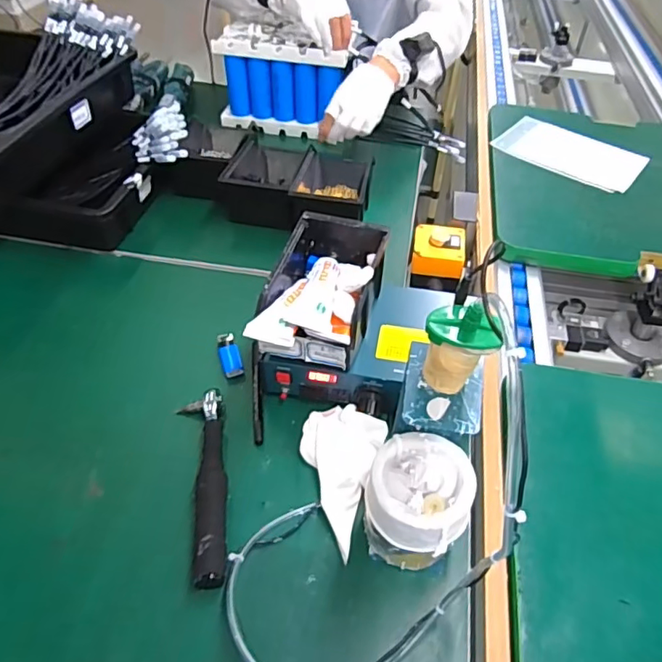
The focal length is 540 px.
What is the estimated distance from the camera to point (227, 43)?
986 mm

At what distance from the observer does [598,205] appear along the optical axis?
825 mm

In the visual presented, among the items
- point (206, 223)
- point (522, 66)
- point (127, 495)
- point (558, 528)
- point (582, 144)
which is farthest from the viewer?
point (522, 66)

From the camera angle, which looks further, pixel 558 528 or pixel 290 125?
pixel 290 125

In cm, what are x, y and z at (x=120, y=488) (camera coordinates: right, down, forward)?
(-20.4, 15.4, 55.1)

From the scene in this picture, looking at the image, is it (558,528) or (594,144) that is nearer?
(558,528)

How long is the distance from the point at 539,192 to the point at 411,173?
0.226m

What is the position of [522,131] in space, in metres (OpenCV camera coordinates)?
(0.363, -0.374, 0.988)

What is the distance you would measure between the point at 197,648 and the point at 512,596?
25.6cm

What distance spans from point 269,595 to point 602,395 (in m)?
0.398

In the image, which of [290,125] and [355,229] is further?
[290,125]

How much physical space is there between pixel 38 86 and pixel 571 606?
1.021 metres

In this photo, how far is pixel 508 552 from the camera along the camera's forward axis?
17.83 inches

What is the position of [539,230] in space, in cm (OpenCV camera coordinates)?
(30.9, -14.8, 77.5)

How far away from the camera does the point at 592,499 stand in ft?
1.583

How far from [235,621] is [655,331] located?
68.4cm

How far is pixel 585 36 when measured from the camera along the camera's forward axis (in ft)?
7.519

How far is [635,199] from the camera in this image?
847mm

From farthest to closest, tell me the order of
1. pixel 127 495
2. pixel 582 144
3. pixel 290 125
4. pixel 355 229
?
pixel 290 125 → pixel 582 144 → pixel 355 229 → pixel 127 495

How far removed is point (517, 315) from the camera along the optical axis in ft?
2.287

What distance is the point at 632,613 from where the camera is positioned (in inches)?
16.24

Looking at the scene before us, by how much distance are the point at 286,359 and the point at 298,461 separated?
0.344 feet

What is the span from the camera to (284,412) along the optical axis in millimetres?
600
